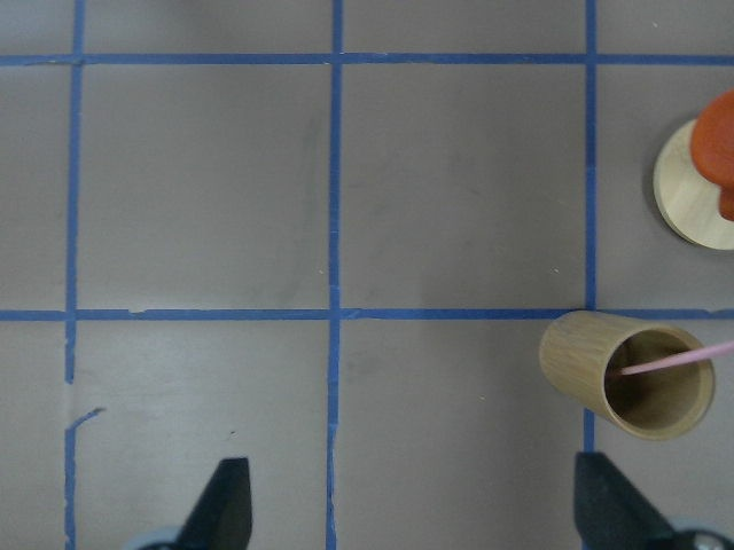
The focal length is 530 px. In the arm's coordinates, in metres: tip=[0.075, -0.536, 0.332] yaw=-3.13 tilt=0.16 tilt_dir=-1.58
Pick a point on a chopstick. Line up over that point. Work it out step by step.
Chopstick: at (679, 358)
Where the gripper would land: (383, 356)
Offset right in the picture: about 0.209 m
Offset up in the picture: about 0.007 m
Picture right, in the arm's axes = (cos(yaw), sin(yaw)) = (cos(-3.13), sin(-3.13)) = (-1.000, -0.012)
Picture up, in the arm's axes = (-sin(yaw), cos(yaw)) = (0.012, -1.000)
Move = offset right * picture right + offset up * picture up = 0.209 * (-1.000, -0.012) + 0.007 * (0.012, -1.000) = (-0.209, -0.010) m
New position = tip + move = (0.075, -0.536) + (-0.209, -0.010) = (-0.134, -0.546) m
Length of the move = sqrt((-0.209)^2 + (-0.010)^2) = 0.209 m
Lined up before moving (within 0.02 m)? 0.209 >= 0.02, so no
